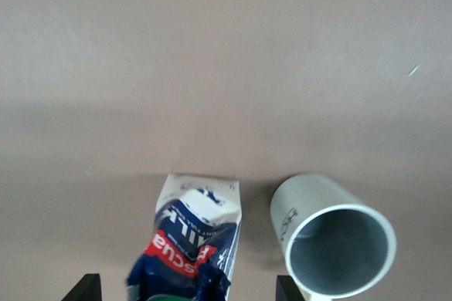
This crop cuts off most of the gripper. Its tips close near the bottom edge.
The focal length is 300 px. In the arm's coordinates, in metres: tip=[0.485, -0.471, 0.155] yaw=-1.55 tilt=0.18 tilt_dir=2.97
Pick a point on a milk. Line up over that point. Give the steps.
Milk: pixel (185, 270)
Where the gripper would land: (188, 293)
Gap right in the image ≈ -0.002 m
Gap up in the image ≈ 0.009 m
Image right, in the arm's axes = (cos(yaw), sin(yaw)) = (cos(-1.55), sin(-1.55)) = (0.021, -1.000)
Image up, in the arm's axes = (-sin(yaw), cos(yaw)) = (1.000, 0.021)
Move = gap right * image right + gap up * image up = -0.002 * (0.021, -1.000) + 0.009 * (1.000, 0.021) = (0.009, 0.002) m
Target = tip + move = (0.485, -0.471) + (0.009, 0.002) = (0.494, -0.469) m
Distance to move = sqrt(0.009^2 + 0.002^2) = 0.009 m
Lined up before moving (within 0.02 m)? 0.009 < 0.02, so yes
